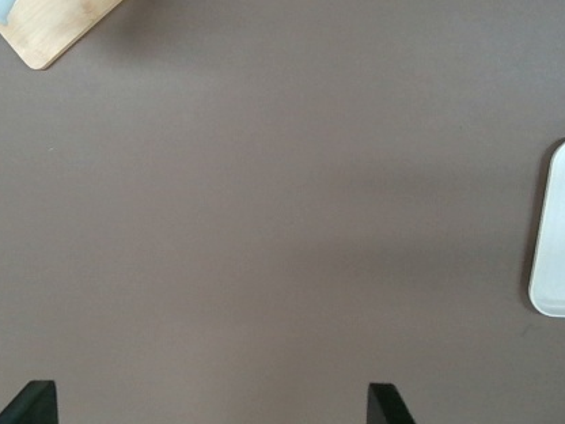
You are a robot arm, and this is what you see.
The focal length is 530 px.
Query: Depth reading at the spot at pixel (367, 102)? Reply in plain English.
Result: The camera is 619 mm from the spot at pixel (367, 102).
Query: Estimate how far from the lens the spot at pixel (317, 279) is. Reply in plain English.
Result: That's 654 mm.
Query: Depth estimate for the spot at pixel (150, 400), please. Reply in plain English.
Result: 673 mm.
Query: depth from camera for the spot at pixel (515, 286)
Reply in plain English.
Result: 667 mm from the camera.
